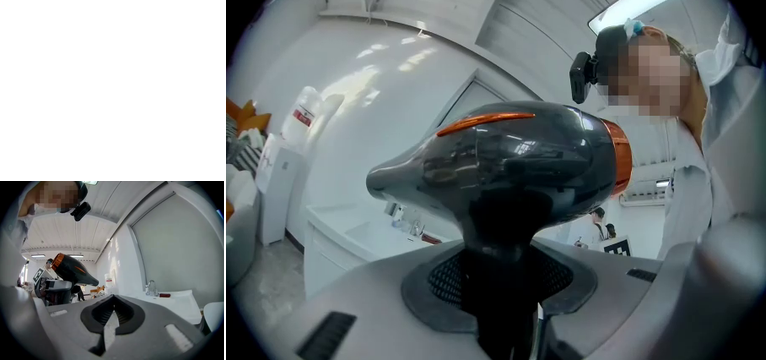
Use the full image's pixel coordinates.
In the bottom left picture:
What is the Euclidean distance between the spot at <120, 226> and the spot at <101, 278> (m)? 2.86 m.
How far does the spot at <101, 278> lie from the point of view of this shot (m)? 3.25 m.
What's the distance from my viewpoint to the spot at <120, 226> (m)? 1.57 m.
Are the camera and the spot at <148, 298> less than 2 m apart? Return a boolean. True
